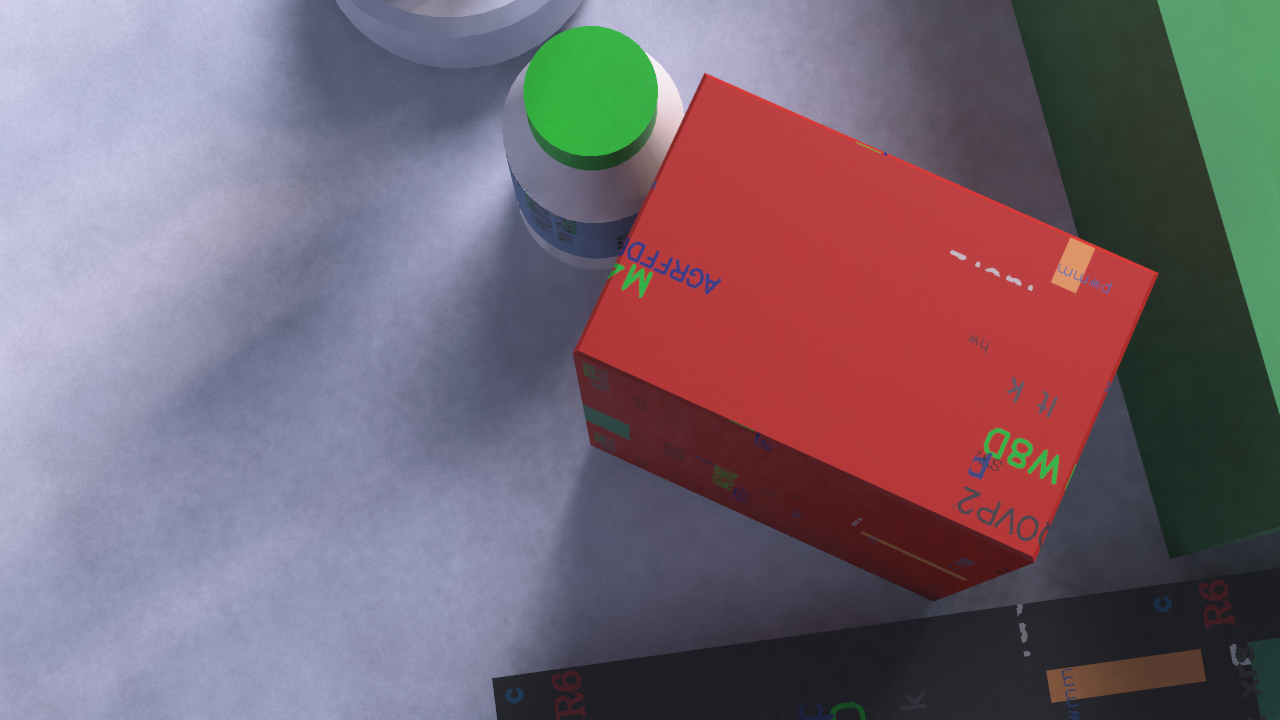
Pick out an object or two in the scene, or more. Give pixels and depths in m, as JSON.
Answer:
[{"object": "bottle", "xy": [587, 141], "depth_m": 0.486}]

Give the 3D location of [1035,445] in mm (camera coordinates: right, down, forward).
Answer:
(76, 16, 420)

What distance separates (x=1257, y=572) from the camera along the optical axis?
0.54 m

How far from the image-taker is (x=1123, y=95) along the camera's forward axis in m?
0.51

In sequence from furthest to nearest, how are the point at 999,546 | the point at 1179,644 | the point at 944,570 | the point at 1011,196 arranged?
the point at 1011,196, the point at 1179,644, the point at 944,570, the point at 999,546

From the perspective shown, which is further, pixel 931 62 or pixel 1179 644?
pixel 931 62

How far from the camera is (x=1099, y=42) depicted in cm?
51.4

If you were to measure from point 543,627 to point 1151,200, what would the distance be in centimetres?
18.6

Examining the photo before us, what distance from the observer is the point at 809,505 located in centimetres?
48.6

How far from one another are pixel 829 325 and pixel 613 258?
148mm

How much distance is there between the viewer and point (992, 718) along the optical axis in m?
0.54

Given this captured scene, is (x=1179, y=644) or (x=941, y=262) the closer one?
(x=941, y=262)

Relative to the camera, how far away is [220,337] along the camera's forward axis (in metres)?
0.57

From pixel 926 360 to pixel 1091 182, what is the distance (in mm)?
148

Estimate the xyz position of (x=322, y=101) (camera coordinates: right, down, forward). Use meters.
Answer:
(-0.085, -0.069, 0.584)

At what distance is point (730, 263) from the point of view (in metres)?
0.43

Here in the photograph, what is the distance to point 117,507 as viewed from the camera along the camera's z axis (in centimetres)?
56.7

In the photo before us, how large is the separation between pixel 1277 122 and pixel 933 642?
0.552 feet
